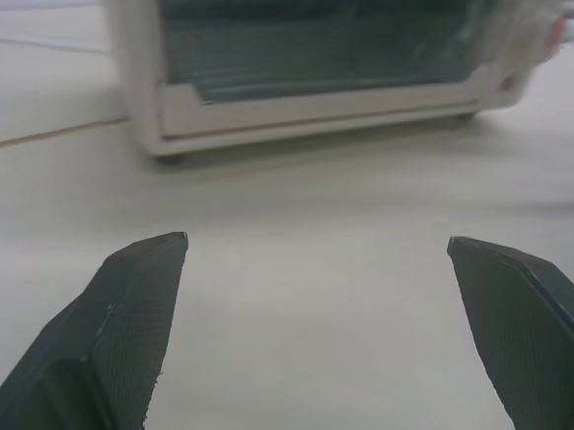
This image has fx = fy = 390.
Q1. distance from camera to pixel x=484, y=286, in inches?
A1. 3.3 inches

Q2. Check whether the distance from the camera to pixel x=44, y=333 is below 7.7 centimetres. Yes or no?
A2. Yes

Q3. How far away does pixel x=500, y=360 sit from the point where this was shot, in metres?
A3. 0.076 metres

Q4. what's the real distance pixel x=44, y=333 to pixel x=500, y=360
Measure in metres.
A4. 0.083 metres

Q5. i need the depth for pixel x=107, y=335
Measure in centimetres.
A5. 6.1 centimetres

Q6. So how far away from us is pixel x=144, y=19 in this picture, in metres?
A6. 0.203 metres

